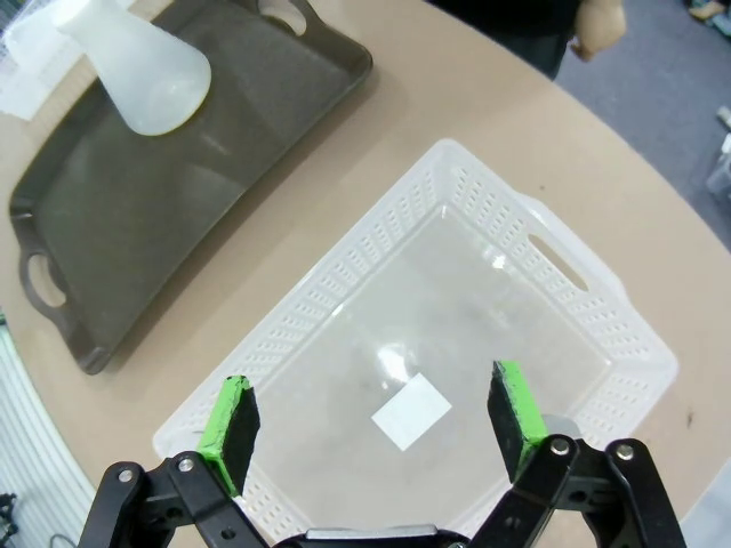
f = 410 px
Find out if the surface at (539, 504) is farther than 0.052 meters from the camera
Yes.
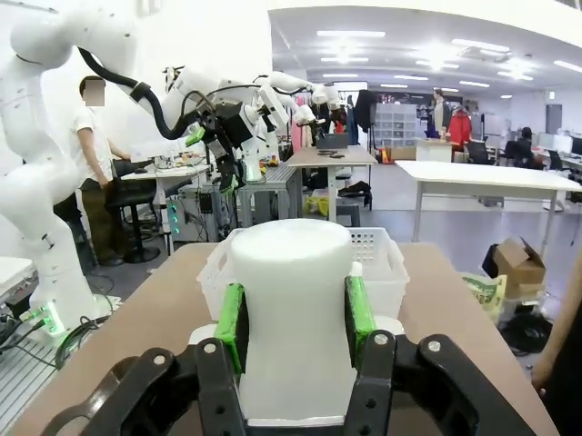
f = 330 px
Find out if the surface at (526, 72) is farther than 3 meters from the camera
Yes.
